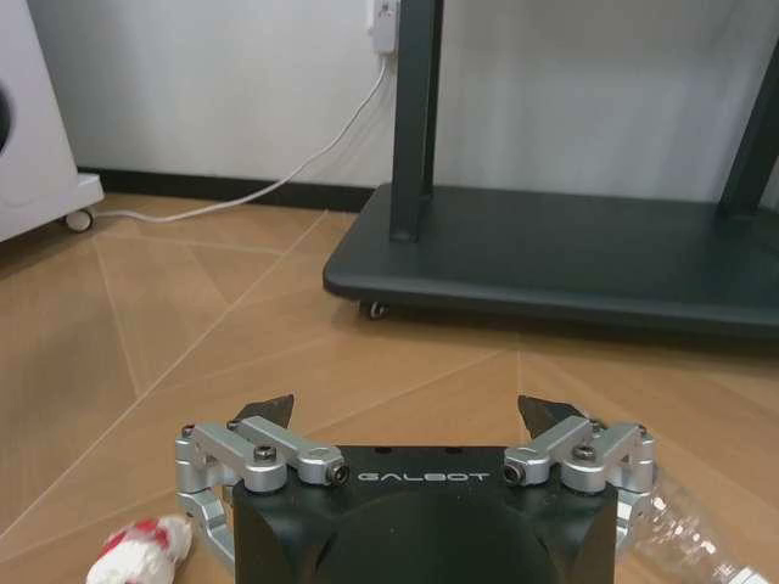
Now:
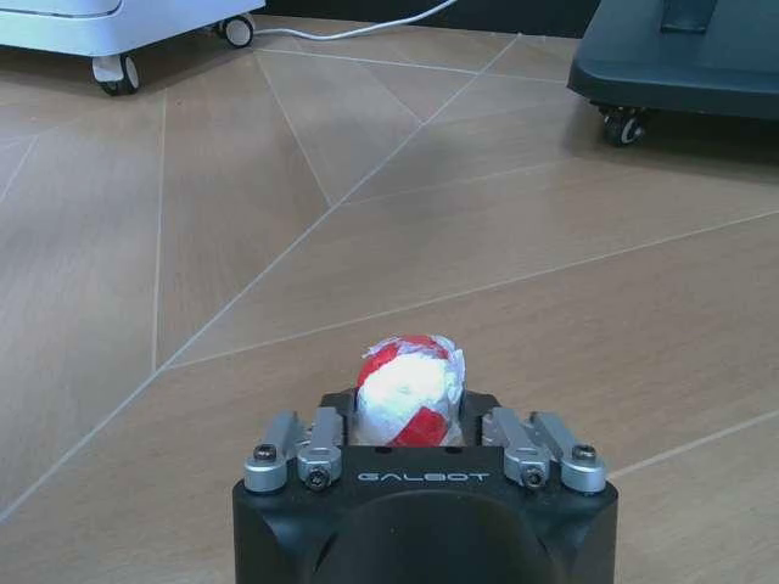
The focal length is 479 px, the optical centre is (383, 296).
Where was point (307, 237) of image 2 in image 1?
[114, 428]
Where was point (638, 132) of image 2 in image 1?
[381, 310]
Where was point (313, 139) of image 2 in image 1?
[134, 329]
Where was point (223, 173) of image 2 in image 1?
[46, 370]
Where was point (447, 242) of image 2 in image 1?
[227, 420]
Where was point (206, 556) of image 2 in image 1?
out of view
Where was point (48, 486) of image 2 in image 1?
out of view
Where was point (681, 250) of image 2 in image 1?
[393, 406]
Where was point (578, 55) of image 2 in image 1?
[328, 264]
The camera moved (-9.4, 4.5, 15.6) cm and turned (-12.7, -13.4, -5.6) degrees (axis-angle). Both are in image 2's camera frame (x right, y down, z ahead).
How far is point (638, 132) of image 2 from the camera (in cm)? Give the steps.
Same point in image 1: (381, 310)
Lens distortion: small
Without the rotation = (381, 310) rotated by (12.7, 13.4, 5.6) degrees = (500, 207)
Parallax in x = 500 - 638 = -138 px
Pixels from centre = 500 - 383 = 117 px
Depth = (focal length * move right - pixels from centre * move ahead) / parallax = (479 * (-9.4) - 117 * 15.6) / (-138) = (-4502.6 - 1825.2) / (-138) = -6327.8 / (-138) = 45.9 cm
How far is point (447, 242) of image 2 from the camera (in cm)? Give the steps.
Same point in image 1: (227, 420)
Lens distortion: small
Without the rotation = (227, 420) rotated by (12.7, 13.4, 5.6) degrees = (342, 298)
Parallax in x = 342 - 447 = -105 px
Pixels from centre = 342 - 383 = -41 px
Depth = (focal length * move right - pixels from centre * move ahead) / parallax = (479 * (-9.4) - (-41) * 15.6) / (-105) = (-4502.6 - (-639.6)) / (-105) = -3863 / (-105) = 36.8 cm
